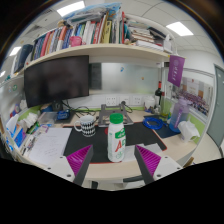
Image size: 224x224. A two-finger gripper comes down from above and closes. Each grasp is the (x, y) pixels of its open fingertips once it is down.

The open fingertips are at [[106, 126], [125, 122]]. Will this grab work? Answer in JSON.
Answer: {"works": true}

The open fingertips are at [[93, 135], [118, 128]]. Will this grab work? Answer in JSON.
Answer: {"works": false, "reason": "finger_hits_object"}

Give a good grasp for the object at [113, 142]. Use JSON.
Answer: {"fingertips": [[106, 127], [126, 123]]}

